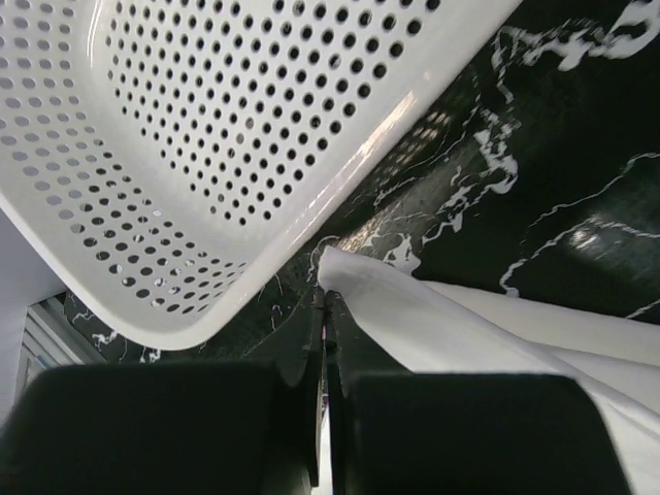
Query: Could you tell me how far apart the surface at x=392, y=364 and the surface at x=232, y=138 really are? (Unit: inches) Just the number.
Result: 7.8
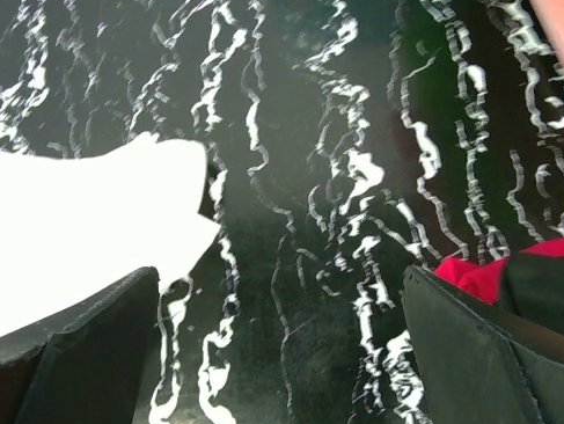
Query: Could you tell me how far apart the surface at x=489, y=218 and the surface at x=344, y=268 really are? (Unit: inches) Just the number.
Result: 4.6
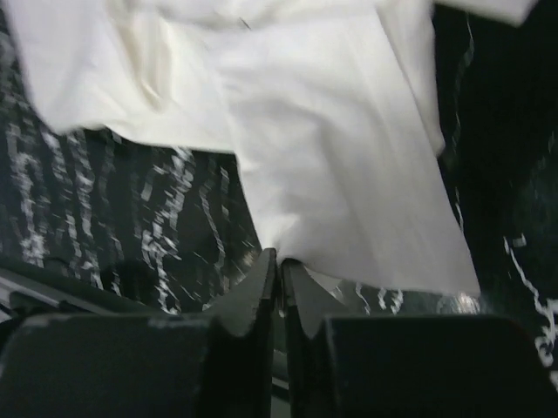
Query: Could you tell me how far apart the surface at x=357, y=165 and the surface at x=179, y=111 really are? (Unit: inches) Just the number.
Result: 6.6
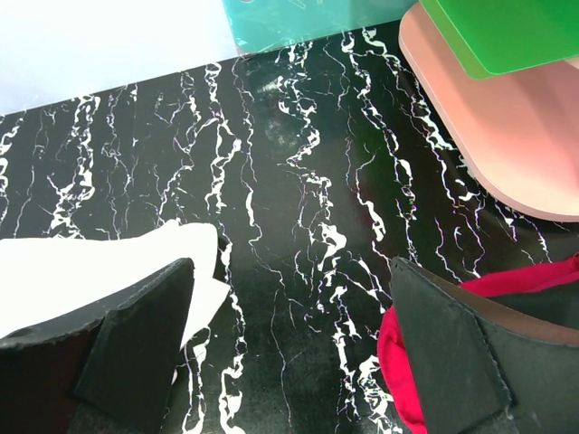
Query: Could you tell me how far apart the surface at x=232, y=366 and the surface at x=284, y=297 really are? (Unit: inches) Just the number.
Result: 3.4
